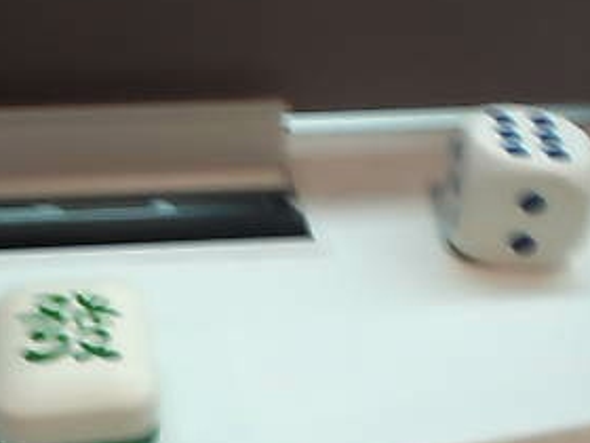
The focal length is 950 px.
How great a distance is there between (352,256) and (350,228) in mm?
31

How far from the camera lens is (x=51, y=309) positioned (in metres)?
0.501

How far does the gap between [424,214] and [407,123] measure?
12.9cm

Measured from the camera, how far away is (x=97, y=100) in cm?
72.4

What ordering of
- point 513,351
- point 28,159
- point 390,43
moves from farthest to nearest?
point 390,43 → point 28,159 → point 513,351

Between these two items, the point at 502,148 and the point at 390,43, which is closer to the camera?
the point at 502,148

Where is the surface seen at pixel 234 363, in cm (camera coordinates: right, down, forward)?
(-3.6, 8.5, 57.0)

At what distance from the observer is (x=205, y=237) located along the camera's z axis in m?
0.667

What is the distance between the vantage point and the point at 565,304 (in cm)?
64.6

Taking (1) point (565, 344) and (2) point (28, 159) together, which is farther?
(2) point (28, 159)

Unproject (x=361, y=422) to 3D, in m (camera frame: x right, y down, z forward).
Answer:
(0.036, 0.112, 0.544)

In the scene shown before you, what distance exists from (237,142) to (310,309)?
0.555 ft

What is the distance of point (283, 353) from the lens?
0.581 m

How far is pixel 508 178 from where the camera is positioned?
2.069ft

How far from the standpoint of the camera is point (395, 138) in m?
0.799

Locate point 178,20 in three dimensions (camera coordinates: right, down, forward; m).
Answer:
(-0.086, -0.148, 0.695)

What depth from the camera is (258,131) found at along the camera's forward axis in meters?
0.726

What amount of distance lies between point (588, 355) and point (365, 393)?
0.145 metres

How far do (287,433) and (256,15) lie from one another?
0.323 meters

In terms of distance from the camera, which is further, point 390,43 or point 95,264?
point 390,43

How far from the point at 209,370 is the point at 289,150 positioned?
0.833 feet

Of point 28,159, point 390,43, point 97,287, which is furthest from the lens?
point 390,43

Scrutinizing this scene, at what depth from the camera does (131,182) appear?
71.6cm
